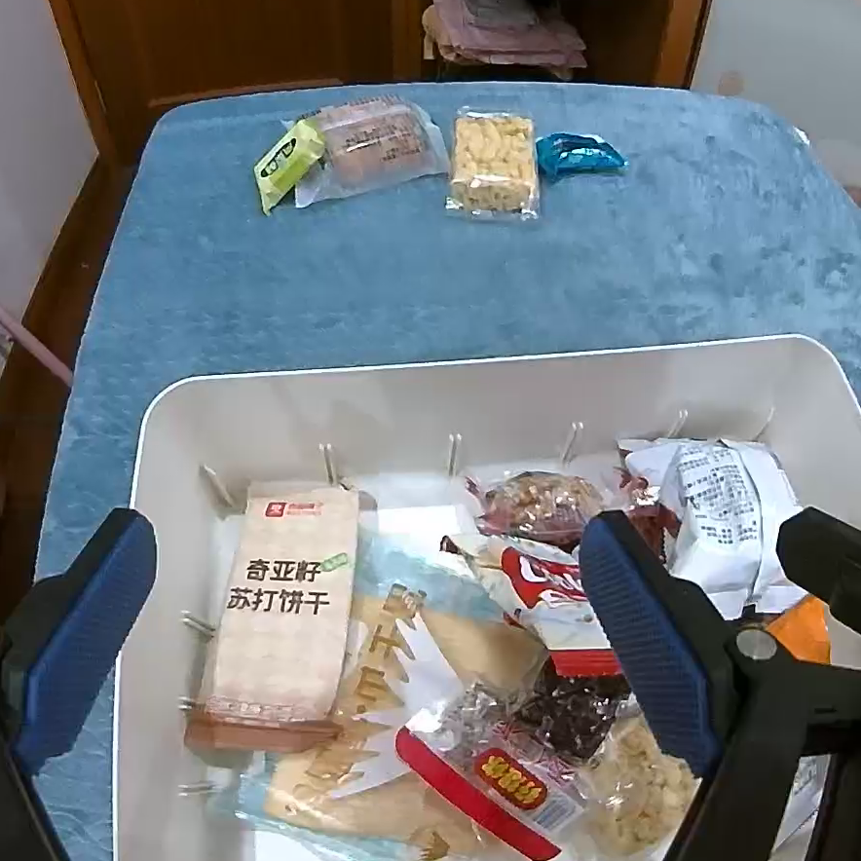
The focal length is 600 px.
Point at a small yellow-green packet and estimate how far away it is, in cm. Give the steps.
Pixel: (302, 147)
Edge pixels: (259, 191), (317, 130)
Size in pixels = sqrt((317 - 259)^2 + (191 - 130)^2) = 84 px
True size ≈ 6.0 cm
Depth = focal length * true size / size in pixels = 600 * 6.0 / 84 = 42.9 cm
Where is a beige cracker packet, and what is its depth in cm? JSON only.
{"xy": [275, 657], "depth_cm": 21.3}
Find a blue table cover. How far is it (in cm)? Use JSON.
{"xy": [724, 235], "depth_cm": 39.0}
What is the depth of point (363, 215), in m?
0.413
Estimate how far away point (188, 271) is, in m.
0.392
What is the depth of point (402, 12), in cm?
126.5
